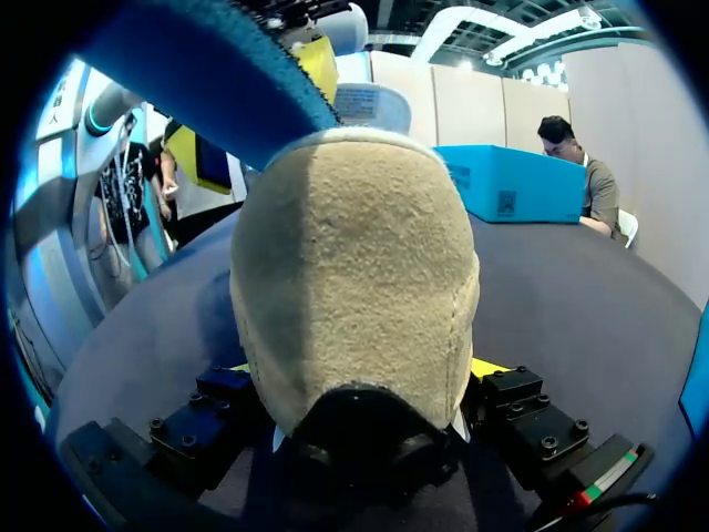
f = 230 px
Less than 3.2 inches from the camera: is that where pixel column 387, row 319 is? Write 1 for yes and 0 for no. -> 1
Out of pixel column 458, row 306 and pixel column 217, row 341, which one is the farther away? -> pixel column 217, row 341
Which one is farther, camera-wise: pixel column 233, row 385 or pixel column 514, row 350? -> pixel column 514, row 350
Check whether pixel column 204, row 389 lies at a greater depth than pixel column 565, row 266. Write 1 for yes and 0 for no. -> 0
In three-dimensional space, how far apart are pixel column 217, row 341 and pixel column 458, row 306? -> around 7.3 inches
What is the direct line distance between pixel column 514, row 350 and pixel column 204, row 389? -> around 6.9 inches
